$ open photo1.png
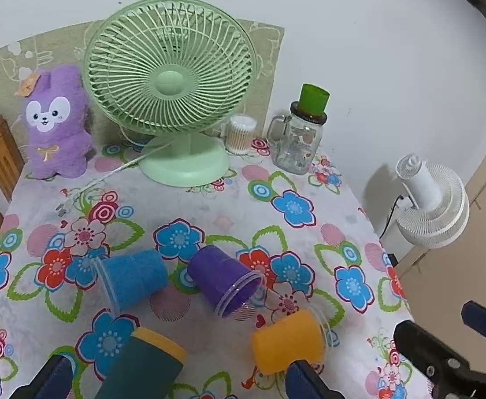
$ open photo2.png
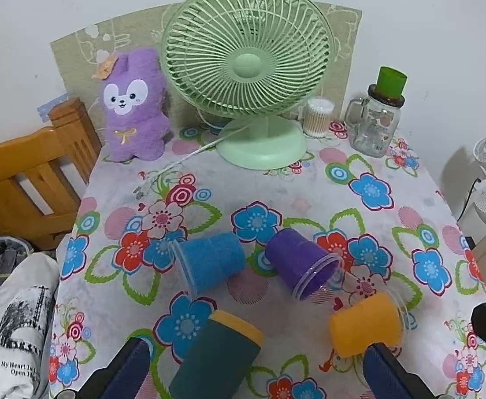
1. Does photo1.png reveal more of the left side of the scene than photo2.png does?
no
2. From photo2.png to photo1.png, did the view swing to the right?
yes
